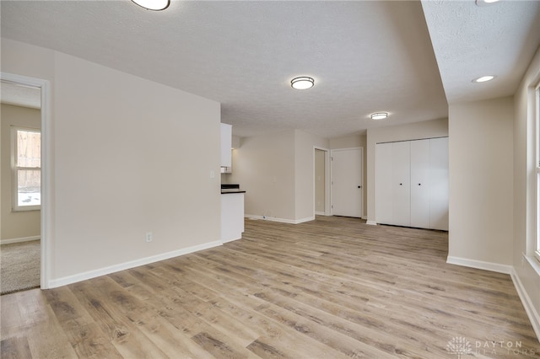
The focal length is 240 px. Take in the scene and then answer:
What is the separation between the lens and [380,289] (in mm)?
2451

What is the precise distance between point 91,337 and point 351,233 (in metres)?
4.50

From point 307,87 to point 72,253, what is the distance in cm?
338

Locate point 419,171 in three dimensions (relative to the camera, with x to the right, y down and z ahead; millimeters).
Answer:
(3417, -183, 5531)

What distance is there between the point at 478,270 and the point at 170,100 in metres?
4.62

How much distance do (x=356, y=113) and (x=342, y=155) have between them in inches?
106

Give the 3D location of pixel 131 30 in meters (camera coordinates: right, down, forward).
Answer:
(-1.22, -1.31, 2.14)

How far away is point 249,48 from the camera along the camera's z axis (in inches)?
94.7

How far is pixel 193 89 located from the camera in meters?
3.51

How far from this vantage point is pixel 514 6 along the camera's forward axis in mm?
1398

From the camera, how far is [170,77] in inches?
123

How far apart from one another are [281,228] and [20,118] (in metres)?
5.38

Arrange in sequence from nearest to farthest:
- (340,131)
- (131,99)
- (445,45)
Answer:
1. (445,45)
2. (131,99)
3. (340,131)

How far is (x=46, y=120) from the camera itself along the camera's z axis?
2471 millimetres

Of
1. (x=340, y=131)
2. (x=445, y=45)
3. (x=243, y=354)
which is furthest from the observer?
(x=340, y=131)

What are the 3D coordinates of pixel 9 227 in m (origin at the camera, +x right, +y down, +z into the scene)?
(-4.58, 0.85, 4.26)

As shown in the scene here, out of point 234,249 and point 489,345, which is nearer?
point 489,345

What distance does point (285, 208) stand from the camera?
249 inches

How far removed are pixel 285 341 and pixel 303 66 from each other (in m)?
2.67

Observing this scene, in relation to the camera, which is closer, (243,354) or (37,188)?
(243,354)

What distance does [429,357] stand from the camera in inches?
59.1

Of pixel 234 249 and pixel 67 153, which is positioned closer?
pixel 67 153

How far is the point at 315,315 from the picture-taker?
198cm
